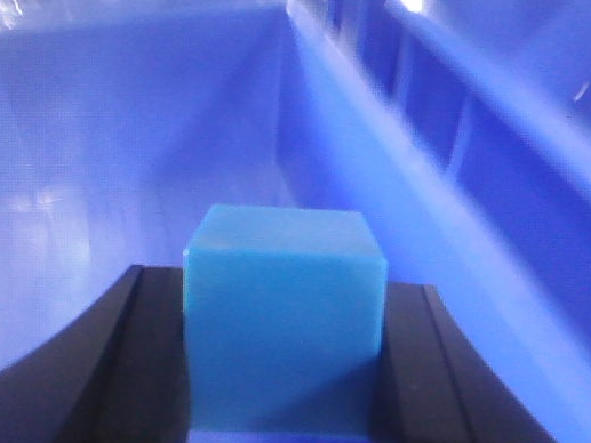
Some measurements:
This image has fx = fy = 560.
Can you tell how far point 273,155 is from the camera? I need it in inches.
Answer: 21.0
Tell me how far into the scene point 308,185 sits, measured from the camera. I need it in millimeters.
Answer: 466
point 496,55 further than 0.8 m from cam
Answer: Nope
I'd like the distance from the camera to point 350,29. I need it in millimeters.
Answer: 579
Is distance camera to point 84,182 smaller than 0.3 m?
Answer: Nope
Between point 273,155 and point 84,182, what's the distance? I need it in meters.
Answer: 0.174
